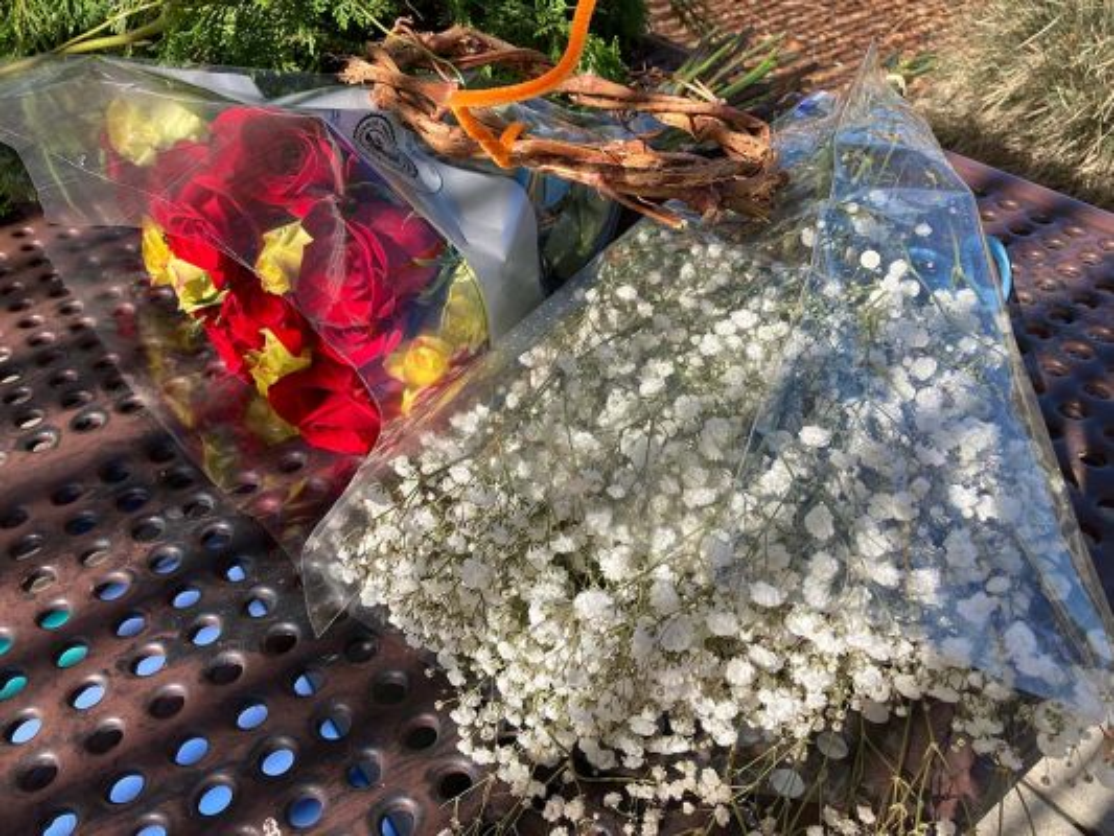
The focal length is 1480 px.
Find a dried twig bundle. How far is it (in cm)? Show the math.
Position in the image: (600, 164)
Endpoints: (354, 59), (776, 184)
Size in the image = √((776 − 354)² + (184 − 59)²) = 440 px
Real size ≈ 22.4 cm
Depth = focal length × real size / size in the image = 1480 × 22.4 / 440 = 75.3 cm
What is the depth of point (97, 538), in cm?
79.8
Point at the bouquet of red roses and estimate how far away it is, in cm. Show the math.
Position in the image: (293, 264)
Endpoints: (113, 101), (431, 385)
Size in the image = √((431 − 113)² + (385 − 101)²) = 426 px
Real size ≈ 22.2 cm
Depth = focal length × real size / size in the image = 1480 × 22.2 / 426 = 77.1 cm
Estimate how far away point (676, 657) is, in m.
0.67
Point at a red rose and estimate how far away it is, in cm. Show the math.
Position in the image: (347, 287)
Endpoints: (320, 203), (370, 360)
Size in the image = √((370 − 320)² + (360 − 203)²) = 165 px
Real size ≈ 8.4 cm
Depth = focal length × real size / size in the image = 1480 × 8.4 / 165 = 75.3 cm
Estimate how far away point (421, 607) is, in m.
0.72
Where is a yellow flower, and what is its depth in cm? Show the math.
Position in the image: (149, 126)
Endpoints: (107, 128), (203, 124)
Size in the image = √((203 − 107)² + (128 − 124)²) = 96 px
Real size ≈ 5.0 cm
Depth = focal length × real size / size in the image = 1480 × 5.0 / 96 = 77.1 cm
